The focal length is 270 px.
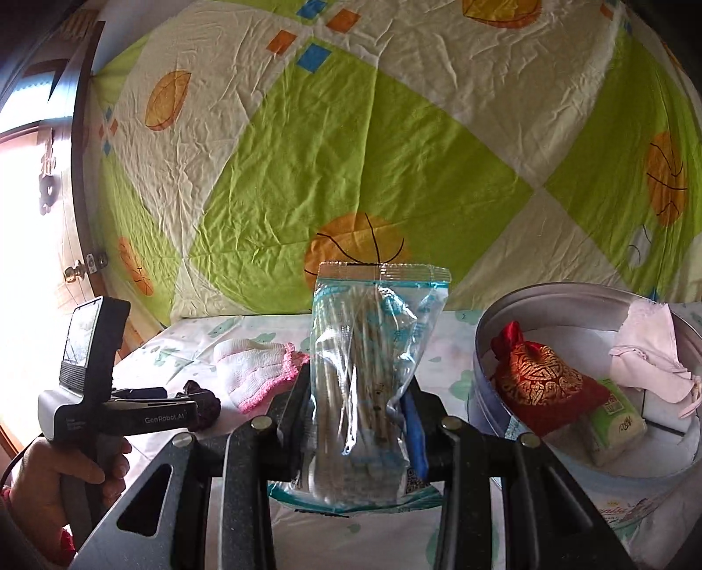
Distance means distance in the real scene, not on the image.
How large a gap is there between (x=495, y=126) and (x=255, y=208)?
1.084ft

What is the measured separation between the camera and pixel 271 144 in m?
0.300

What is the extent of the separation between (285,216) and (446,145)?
0.732 ft

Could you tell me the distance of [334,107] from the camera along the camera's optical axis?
26.4cm

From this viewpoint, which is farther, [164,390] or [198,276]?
[198,276]

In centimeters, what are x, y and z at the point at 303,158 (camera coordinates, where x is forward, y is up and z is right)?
(29.9, 18.0, -6.4)

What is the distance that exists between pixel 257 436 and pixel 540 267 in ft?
1.285

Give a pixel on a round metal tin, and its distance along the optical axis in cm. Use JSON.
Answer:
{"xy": [492, 333], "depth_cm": 24.1}

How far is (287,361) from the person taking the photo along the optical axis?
0.249 metres

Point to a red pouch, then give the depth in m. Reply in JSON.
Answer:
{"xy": [540, 386], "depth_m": 0.136}

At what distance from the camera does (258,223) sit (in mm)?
355

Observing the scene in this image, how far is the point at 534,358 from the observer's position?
0.526 ft

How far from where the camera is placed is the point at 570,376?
0.134 m

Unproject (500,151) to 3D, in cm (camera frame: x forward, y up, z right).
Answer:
(24.5, 17.6, 17.1)

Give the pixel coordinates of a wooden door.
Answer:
[84, 184]

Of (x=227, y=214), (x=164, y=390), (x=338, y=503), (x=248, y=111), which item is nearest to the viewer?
(x=338, y=503)

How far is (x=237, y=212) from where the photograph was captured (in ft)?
1.166

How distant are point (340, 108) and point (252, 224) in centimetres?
20.0

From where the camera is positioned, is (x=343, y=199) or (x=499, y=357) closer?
(x=499, y=357)

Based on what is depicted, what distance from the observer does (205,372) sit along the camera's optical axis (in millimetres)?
320

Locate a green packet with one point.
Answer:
(617, 421)
